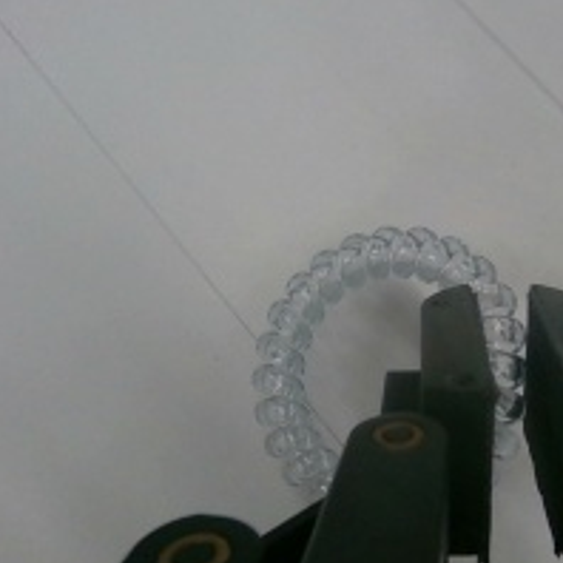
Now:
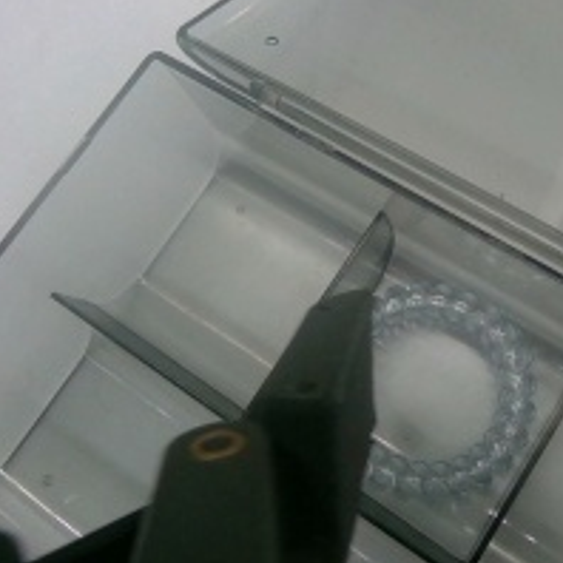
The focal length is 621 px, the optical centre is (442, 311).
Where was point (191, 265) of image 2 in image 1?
out of view
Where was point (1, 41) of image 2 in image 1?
out of view
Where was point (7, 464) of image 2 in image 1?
out of view
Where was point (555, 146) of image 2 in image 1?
out of view
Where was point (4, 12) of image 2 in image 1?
out of view
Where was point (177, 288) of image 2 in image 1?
out of view
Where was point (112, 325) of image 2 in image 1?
out of view
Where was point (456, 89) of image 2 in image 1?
out of view
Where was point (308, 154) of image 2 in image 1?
out of view
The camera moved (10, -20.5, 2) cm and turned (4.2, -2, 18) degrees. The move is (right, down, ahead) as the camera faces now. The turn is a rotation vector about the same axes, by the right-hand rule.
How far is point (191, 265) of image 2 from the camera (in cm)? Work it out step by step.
Match in image 1: out of view, so can't triangulate
Depth ≈ 17.3 cm
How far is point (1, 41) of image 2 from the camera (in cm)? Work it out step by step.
Match in image 1: out of view, so can't triangulate
Depth ≈ 20.0 cm
